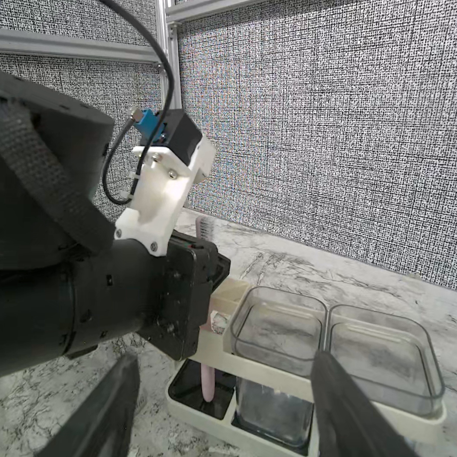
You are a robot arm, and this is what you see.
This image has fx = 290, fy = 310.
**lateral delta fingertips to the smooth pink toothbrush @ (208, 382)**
0.018 m to the left to line up with the smooth pink toothbrush @ (208, 382).

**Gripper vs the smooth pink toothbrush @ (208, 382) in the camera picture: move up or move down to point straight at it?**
Down, toward the smooth pink toothbrush @ (208, 382).

